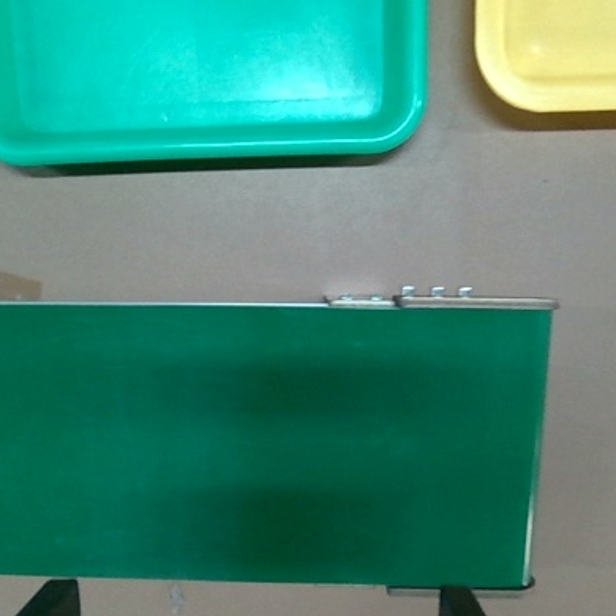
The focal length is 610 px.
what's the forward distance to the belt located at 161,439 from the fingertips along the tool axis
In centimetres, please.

16

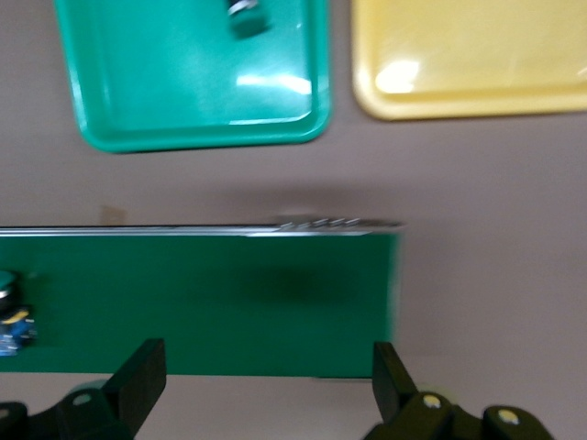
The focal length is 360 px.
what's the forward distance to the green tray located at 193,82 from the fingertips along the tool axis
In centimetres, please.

22

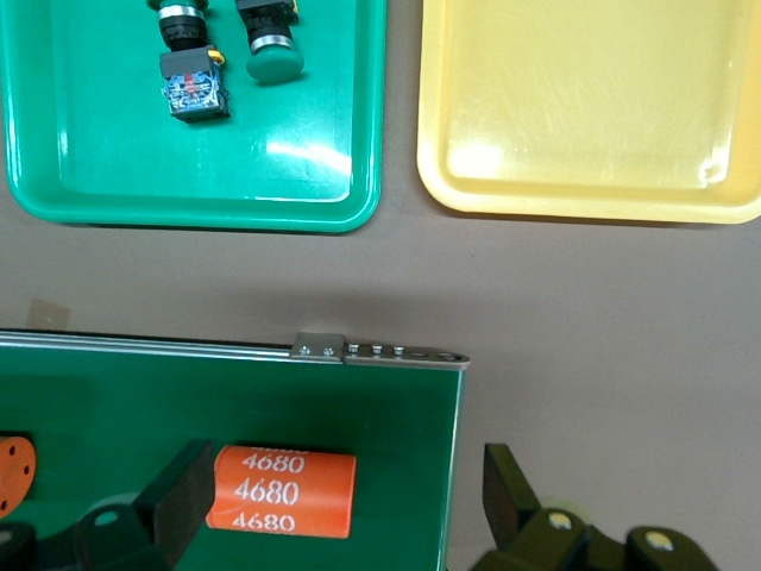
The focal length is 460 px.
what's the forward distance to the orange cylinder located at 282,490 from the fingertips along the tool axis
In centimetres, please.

9

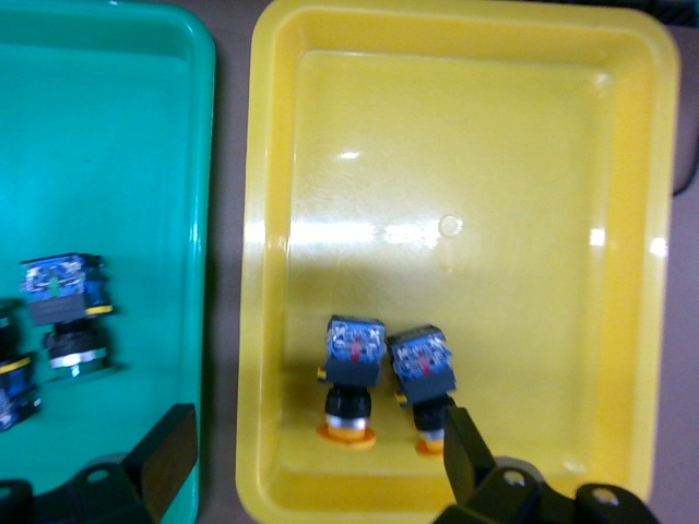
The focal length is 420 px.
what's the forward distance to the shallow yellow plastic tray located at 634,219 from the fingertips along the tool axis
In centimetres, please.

12

